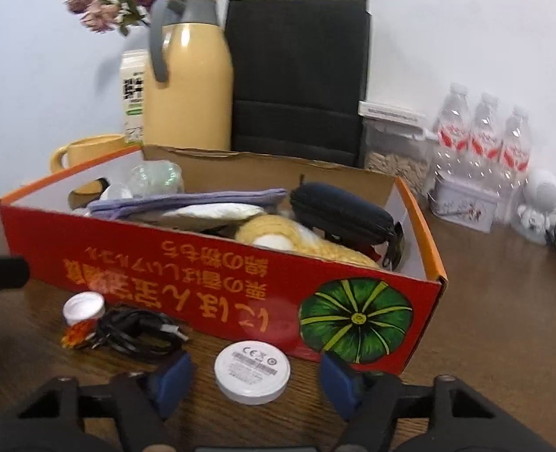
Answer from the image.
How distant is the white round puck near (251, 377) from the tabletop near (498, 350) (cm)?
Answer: Roughly 19.4 centimetres.
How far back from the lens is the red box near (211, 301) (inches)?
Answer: Roughly 6.9 inches.
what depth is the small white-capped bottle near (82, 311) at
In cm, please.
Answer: Roughly 18.2 centimetres.
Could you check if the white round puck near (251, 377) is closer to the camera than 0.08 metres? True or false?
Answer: False.
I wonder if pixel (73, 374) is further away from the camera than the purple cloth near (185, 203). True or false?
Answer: False.
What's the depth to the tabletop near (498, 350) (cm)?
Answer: Roughly 20.0 centimetres.
